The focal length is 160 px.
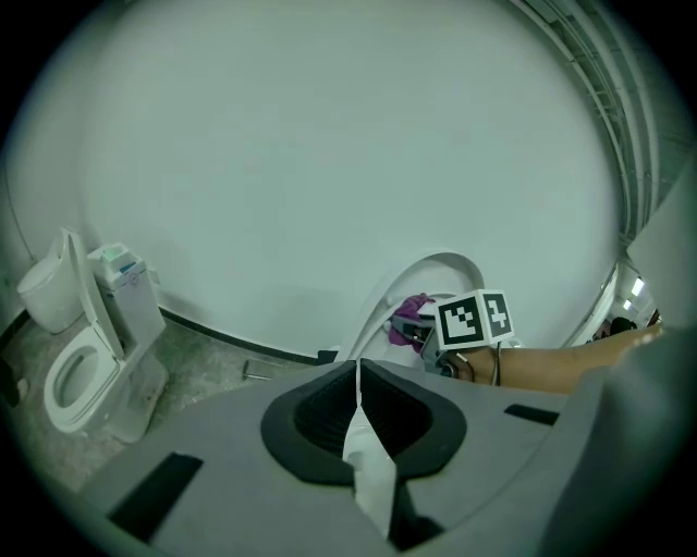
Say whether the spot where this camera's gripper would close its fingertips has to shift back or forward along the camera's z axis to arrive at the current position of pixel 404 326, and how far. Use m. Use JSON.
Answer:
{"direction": "forward", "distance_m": 0.171}

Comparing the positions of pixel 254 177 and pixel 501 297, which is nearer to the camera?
pixel 501 297

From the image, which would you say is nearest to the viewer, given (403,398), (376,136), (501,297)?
(403,398)

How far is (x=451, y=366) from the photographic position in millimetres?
192

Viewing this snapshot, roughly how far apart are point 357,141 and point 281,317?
0.846 m

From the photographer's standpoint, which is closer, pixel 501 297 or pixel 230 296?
pixel 501 297

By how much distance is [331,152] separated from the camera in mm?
487

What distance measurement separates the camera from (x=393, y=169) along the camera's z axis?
522 millimetres

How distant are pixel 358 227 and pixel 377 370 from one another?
586mm

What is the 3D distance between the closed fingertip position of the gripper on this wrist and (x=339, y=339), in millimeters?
840

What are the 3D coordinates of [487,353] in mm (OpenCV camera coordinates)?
(174, 99, 170)

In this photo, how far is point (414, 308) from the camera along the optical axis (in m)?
0.304

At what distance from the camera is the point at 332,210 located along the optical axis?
1.918 ft

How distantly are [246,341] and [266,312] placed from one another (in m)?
0.320

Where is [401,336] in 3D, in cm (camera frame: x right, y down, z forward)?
(9.0, 11.2, 29.6)

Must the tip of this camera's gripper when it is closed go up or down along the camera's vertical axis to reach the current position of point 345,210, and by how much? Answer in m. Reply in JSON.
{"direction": "up", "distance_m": 0.303}

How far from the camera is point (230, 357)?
83.6 cm

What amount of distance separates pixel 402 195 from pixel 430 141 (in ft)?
0.770

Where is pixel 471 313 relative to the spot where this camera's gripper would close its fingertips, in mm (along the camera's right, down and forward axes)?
(129, -11, 58)

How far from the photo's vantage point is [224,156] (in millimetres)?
440

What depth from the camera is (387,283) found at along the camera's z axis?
1.167 feet

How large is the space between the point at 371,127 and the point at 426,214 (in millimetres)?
380

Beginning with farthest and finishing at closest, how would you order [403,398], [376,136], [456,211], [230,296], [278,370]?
[278,370]
[230,296]
[456,211]
[376,136]
[403,398]

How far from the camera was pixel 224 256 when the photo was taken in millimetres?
636

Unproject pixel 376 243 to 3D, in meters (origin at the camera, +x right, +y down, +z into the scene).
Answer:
(0.090, -0.139, 0.650)

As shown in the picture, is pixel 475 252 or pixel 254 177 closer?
pixel 254 177

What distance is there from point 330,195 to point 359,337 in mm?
488
